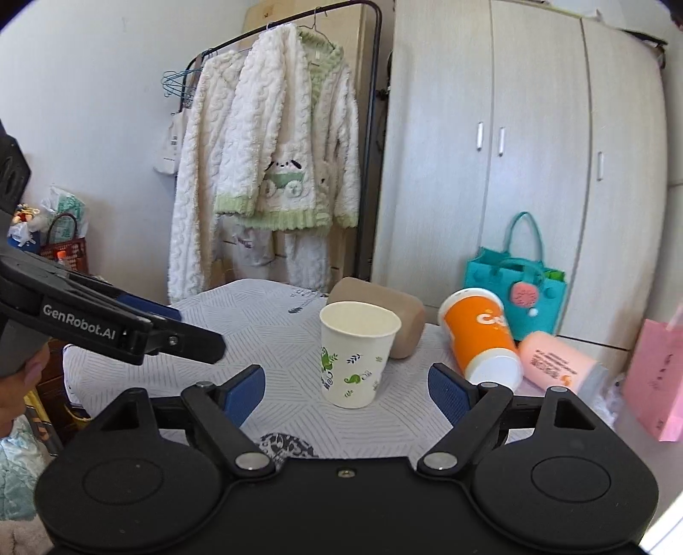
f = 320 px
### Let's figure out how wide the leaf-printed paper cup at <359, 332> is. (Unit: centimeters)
Approximately 5.7 centimeters.

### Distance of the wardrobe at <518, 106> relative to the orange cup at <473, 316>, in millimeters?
Approximately 875 millimeters.

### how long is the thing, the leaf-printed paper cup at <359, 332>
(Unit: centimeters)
Approximately 9.6 centimeters.

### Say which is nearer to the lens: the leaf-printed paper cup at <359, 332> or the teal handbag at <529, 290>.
The leaf-printed paper cup.

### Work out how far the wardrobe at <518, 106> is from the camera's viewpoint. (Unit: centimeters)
Approximately 77.6 centimeters.

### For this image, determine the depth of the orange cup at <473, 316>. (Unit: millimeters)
Approximately 341 millimeters.

